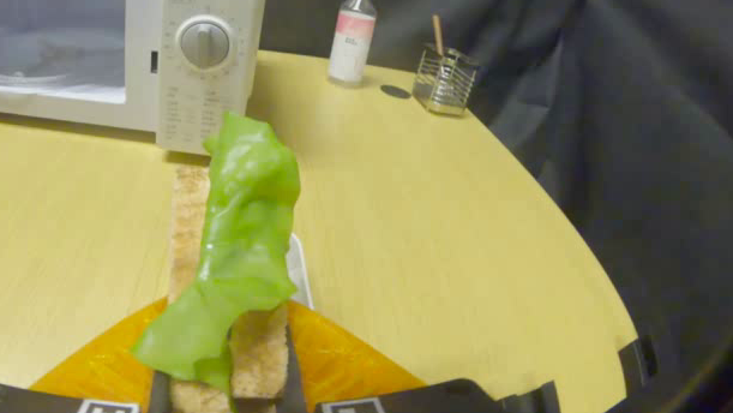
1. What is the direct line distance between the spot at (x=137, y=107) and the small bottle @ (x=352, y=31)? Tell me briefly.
Looks like 37.9cm.
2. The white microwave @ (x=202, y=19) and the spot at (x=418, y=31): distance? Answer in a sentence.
The distance is about 56.2cm.
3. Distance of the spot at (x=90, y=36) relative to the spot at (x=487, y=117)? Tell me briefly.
About 87.2cm.
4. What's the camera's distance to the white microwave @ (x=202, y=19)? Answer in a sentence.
It's roughly 24.8cm from the lens.
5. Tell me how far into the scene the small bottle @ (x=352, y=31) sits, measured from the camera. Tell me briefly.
About 55.2cm from the camera.
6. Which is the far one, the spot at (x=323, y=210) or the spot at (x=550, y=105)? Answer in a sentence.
The spot at (x=550, y=105) is more distant.
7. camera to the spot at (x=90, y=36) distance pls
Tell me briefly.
Around 26.2cm.
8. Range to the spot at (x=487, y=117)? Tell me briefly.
Looks like 91.6cm.
